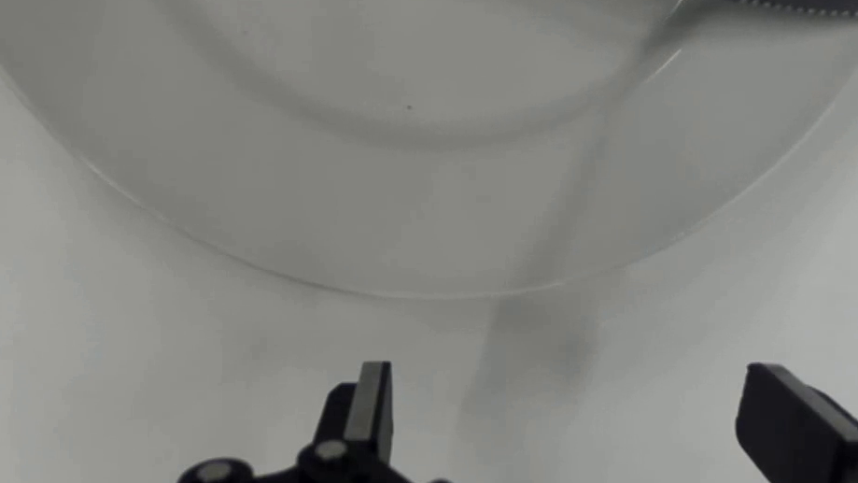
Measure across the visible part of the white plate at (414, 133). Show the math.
Actual size ≈ 19.7 cm
Opposite edges: (55, 133), (804, 133)
Size in the image = 804 - 55 = 749 px
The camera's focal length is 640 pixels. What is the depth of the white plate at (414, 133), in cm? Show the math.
Depth = focal length * actual size / size in the image = 640 * 19.7 / 749 = 16.8 cm
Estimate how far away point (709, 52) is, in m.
0.178
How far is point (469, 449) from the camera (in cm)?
19.2
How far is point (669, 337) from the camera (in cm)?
19.3
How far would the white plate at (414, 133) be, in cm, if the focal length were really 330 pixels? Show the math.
Depth = focal length * actual size / size in the image = 330 * 19.7 / 749 = 8.7 cm
